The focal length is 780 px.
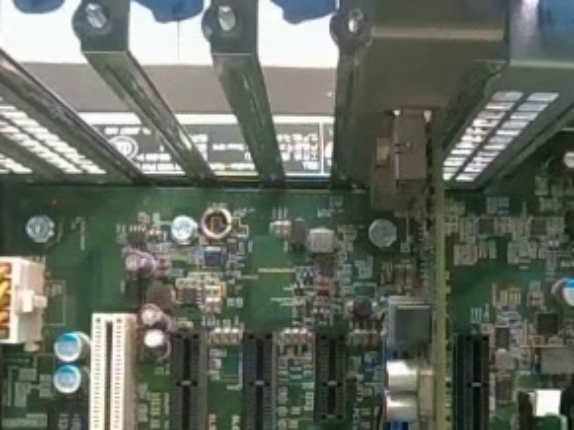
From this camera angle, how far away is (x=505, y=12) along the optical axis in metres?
0.123

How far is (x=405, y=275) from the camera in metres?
0.228

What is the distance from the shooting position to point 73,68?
140 mm

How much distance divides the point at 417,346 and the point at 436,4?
77 millimetres

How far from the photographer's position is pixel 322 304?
228mm

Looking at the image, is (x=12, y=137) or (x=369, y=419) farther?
(x=369, y=419)

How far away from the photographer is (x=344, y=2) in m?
0.122

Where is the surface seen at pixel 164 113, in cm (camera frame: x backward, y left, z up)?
(-16.5, 2.5, 2.1)

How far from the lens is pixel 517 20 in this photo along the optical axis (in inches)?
4.84

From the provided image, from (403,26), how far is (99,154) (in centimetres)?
10.6

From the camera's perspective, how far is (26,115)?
0.167 metres

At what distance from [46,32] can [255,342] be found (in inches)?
4.73

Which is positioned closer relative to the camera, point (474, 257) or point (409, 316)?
point (409, 316)

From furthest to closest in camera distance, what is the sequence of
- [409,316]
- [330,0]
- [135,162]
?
[135,162], [409,316], [330,0]

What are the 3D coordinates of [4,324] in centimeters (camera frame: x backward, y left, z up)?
(-20.6, 7.3, -2.9)

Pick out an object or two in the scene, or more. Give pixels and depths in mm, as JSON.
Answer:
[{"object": "green motherboard", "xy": [265, 401], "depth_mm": 224}]

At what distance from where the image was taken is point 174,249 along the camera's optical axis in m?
0.232

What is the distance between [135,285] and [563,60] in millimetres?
146
